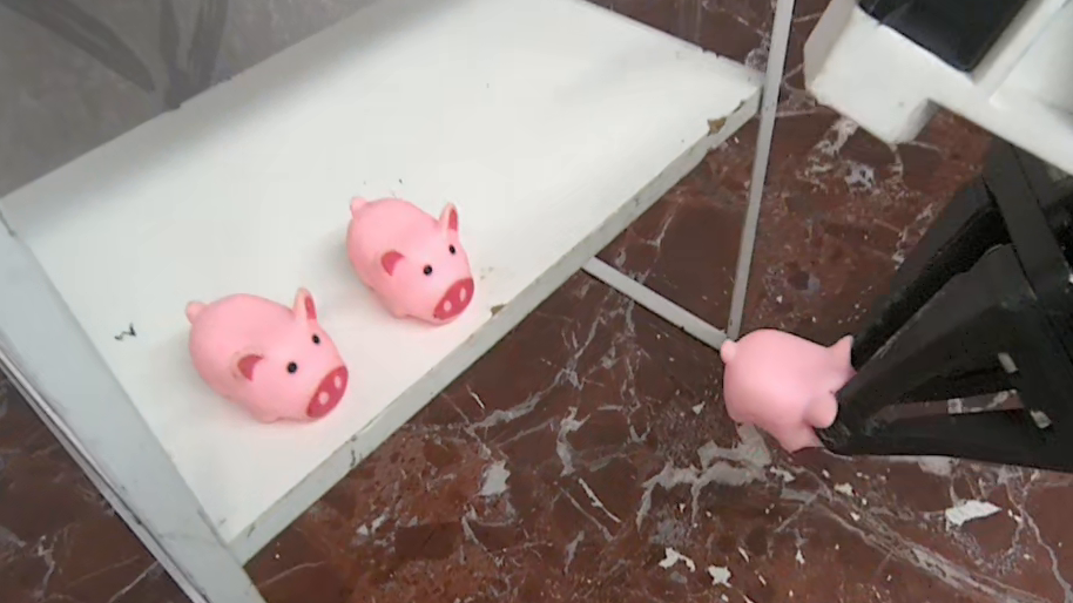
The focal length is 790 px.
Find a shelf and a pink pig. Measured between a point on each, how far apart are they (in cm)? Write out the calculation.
Shelf: at (438, 119), depth ≈ 33.9 cm
Pink pig: at (778, 388), depth ≈ 25.3 cm
Gap across the image ≈ 16.3 cm
Depth gap = 33.9 − 25.3 = 8.6 cm
Total distance = √(gap across the image² + depth gap²) = √(16.3² + 8.6²) = 18.4 cm
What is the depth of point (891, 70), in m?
0.180
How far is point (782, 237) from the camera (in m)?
0.532
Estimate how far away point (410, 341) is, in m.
0.261
